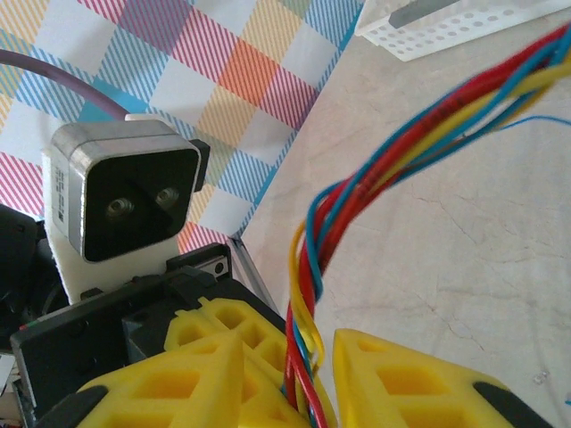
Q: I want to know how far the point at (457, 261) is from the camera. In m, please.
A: 0.299 m
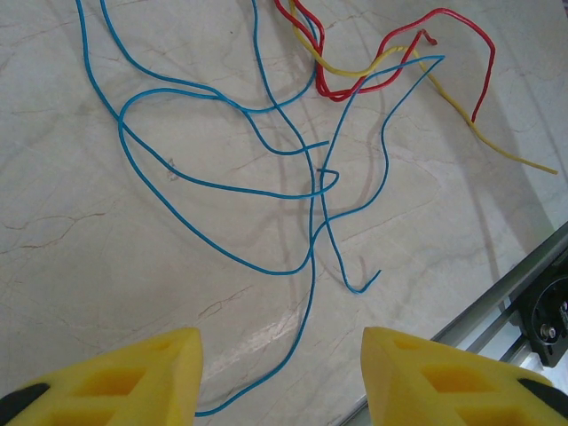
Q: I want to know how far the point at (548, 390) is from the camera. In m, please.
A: 0.060 m
